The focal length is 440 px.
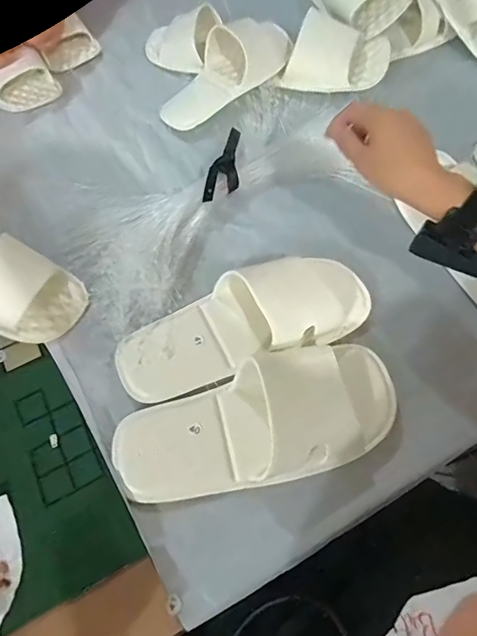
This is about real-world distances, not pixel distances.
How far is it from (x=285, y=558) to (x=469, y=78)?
77.3 centimetres

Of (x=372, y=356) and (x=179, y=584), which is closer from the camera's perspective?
(x=179, y=584)

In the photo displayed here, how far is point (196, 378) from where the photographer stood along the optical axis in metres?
0.444

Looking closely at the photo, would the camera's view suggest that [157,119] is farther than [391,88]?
No

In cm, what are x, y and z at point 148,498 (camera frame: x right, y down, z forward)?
(-8.2, 16.5, 39.8)

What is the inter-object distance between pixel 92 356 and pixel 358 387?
0.280 m

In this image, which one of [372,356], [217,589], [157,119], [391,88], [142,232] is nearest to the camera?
[217,589]

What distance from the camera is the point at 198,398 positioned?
436 millimetres

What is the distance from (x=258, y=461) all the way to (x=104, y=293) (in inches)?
9.89

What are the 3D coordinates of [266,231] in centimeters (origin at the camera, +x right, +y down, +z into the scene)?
(3.6, -11.1, 55.6)

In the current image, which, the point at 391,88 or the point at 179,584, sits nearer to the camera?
the point at 179,584

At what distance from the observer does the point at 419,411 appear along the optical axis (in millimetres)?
443

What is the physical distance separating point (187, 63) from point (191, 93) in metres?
0.074

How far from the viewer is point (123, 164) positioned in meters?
0.617

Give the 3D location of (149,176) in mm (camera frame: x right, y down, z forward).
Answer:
(-123, -195, 602)

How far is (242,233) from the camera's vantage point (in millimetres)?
552

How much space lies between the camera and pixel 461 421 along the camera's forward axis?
43.3 cm

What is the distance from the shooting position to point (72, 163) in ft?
2.056

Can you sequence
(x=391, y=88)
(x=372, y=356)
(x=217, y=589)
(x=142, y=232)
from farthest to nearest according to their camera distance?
1. (x=391, y=88)
2. (x=142, y=232)
3. (x=372, y=356)
4. (x=217, y=589)

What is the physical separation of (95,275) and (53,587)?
1.021ft

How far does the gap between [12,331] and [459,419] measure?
0.473m

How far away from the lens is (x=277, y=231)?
21.91 inches

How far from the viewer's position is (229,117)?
2.102 ft
